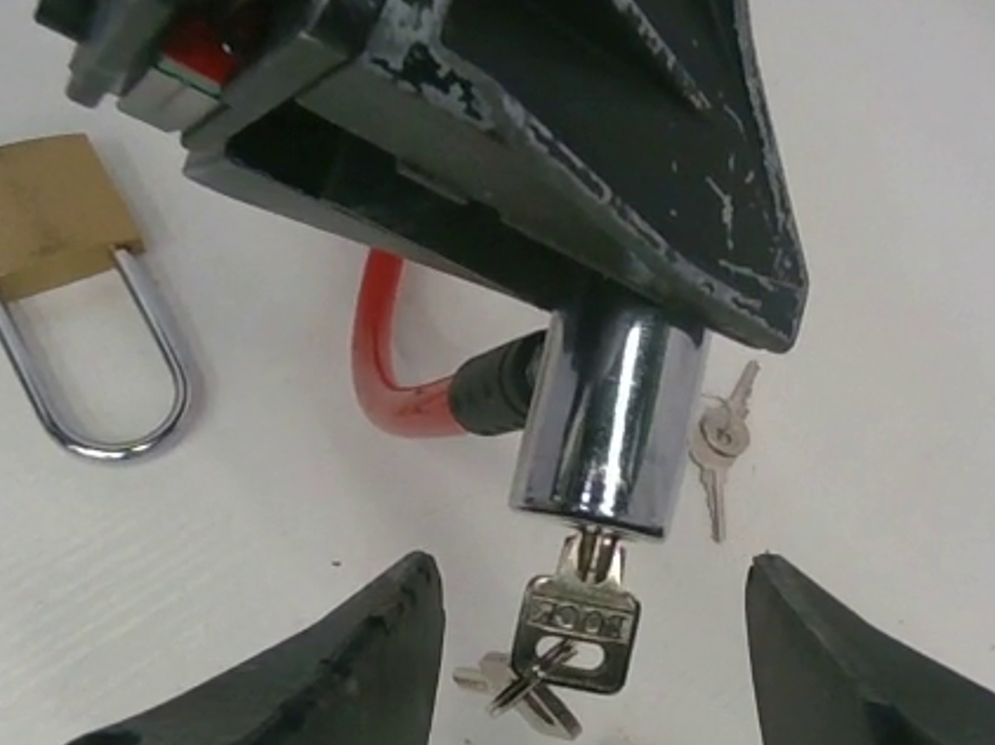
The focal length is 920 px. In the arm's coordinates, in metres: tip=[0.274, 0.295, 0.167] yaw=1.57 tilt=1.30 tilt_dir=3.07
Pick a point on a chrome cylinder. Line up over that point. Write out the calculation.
Chrome cylinder: at (604, 453)
Spot straight below the gripper: (596, 574)
Offset right in the picture ≈ -0.005 m
Offset up in the picture ≈ 0.010 m
Picture right, in the arm's axes = (cos(yaw), sin(yaw)) = (cos(1.57), sin(1.57)) = (0.001, 1.000)
Picture up, in the arm's axes = (-sin(yaw), cos(yaw)) = (-1.000, 0.001)
Move = offset right * picture right + offset up * picture up = -0.005 * (0.001, 1.000) + 0.010 * (-1.000, 0.001) = (-0.010, -0.005) m
Target = tip + move = (0.274, 0.295) + (-0.010, -0.005) = (0.264, 0.290) m
Distance to move = sqrt((-0.010)^2 + (-0.005)^2) = 0.011 m
Lined up before the move (within 0.02 m)? 0.011 < 0.02, so yes
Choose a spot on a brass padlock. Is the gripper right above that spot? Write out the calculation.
Brass padlock: at (27, 218)
Spot straight below the gripper: (596, 574)
Offset right in the picture ≈ -0.152 m
Offset up in the picture ≈ 0.141 m
Picture right, in the arm's axes = (cos(yaw), sin(yaw)) = (cos(1.57), sin(1.57)) = (0.001, 1.000)
Picture up, in the arm's axes = (-sin(yaw), cos(yaw)) = (-1.000, 0.001)
Move = offset right * picture right + offset up * picture up = -0.152 * (0.001, 1.000) + 0.141 * (-1.000, 0.001) = (-0.141, -0.152) m
Target = tip + move = (0.274, 0.295) + (-0.141, -0.152) = (0.133, 0.143) m
Distance to move = sqrt((-0.141)^2 + (-0.152)^2) = 0.207 m
Lined up (within 0.02 m)? 0.207 >= 0.02, so no
